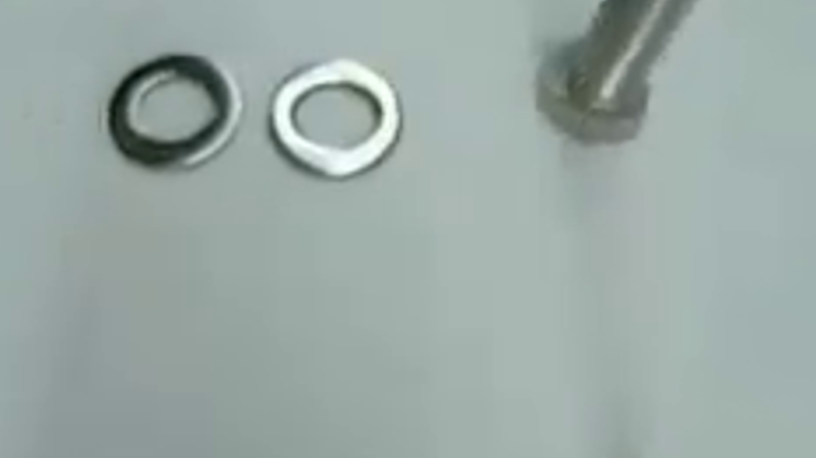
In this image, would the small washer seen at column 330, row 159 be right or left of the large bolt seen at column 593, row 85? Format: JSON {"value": "left"}
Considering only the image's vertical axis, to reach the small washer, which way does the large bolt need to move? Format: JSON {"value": "down"}
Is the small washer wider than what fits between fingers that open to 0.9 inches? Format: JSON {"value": true}
